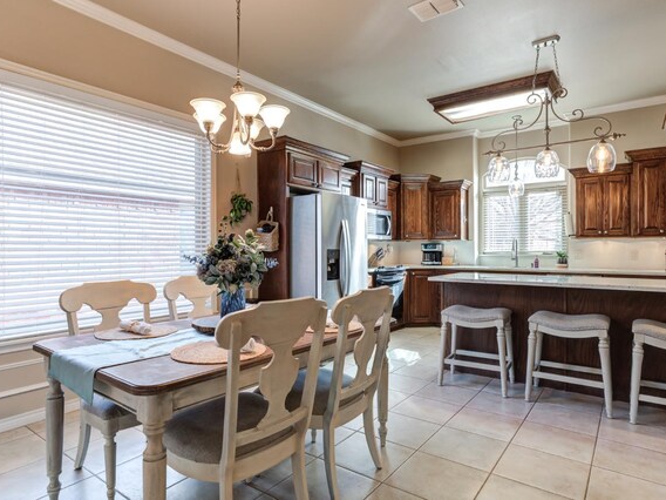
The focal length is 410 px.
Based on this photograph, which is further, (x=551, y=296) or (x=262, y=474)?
(x=551, y=296)

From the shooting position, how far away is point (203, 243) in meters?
3.91

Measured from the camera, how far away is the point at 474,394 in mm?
3387

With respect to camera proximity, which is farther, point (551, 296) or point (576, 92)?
point (576, 92)

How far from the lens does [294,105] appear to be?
4.93 m

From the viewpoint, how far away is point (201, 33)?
11.3 feet

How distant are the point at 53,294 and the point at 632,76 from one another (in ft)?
19.6

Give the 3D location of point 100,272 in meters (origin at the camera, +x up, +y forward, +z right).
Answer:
(-0.18, 3.15, -1.82)

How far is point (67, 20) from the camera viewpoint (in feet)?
9.60

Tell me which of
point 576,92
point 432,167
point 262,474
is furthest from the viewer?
point 432,167

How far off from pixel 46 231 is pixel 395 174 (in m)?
4.80

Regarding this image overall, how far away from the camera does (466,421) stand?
2.86m

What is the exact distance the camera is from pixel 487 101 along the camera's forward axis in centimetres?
427

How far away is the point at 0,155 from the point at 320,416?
266 centimetres

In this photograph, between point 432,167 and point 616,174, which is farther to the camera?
point 432,167

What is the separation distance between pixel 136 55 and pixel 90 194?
123 cm

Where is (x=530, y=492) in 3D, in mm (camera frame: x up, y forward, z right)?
(-1208, 2044, 985)

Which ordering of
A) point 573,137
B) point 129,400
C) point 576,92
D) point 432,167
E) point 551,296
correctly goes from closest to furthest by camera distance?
1. point 129,400
2. point 551,296
3. point 576,92
4. point 573,137
5. point 432,167

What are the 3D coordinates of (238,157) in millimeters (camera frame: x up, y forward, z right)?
(959, 4220, -984)

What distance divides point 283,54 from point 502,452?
3686mm

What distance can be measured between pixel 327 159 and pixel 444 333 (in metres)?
2.39

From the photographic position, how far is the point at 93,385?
5.16ft

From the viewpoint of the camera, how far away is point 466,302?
12.9 feet
